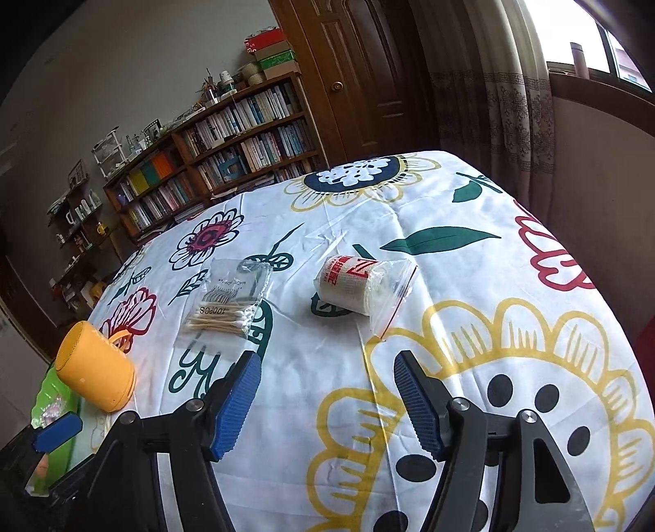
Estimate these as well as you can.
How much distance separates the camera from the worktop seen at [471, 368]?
12.7cm

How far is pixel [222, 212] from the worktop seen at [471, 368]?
44.6cm

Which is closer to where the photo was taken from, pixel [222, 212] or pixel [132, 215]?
Pixel [222, 212]

